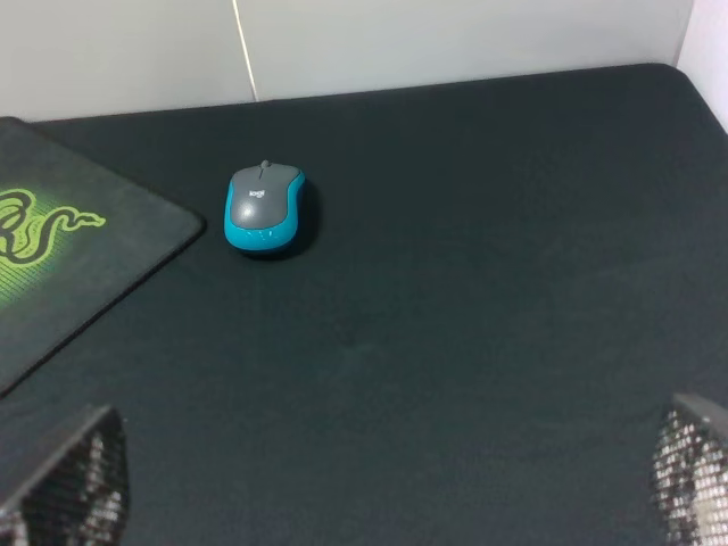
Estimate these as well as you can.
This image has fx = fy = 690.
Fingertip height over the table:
24.7 cm
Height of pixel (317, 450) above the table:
0.0 cm
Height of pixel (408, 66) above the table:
2.0 cm
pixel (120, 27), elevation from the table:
8.2 cm
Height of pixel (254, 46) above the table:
5.4 cm
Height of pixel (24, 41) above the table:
7.8 cm
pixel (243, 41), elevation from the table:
6.0 cm
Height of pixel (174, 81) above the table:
2.7 cm
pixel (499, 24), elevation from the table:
5.3 cm
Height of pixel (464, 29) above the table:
5.1 cm
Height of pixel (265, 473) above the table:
0.0 cm
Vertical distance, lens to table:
35.5 cm
